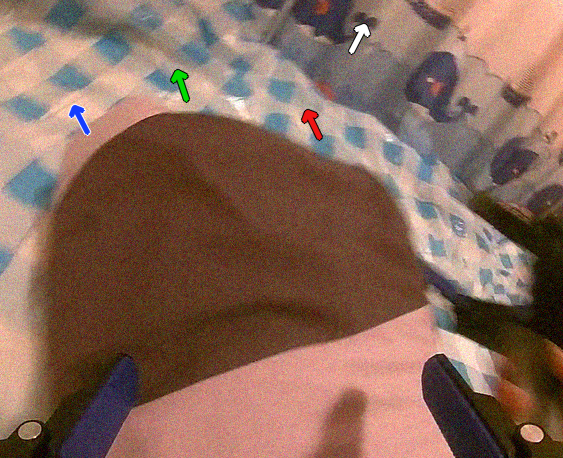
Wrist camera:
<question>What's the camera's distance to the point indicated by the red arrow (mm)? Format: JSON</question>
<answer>{"value_mm": 722}</answer>
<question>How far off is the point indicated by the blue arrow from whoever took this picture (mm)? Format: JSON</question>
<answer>{"value_mm": 374}</answer>
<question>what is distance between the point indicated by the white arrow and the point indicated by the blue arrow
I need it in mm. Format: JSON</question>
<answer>{"value_mm": 840}</answer>
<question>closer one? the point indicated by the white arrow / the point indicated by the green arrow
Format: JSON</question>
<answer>{"value": "point indicated by the green arrow"}</answer>
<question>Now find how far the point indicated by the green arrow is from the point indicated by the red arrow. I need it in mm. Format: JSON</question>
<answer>{"value_mm": 294}</answer>
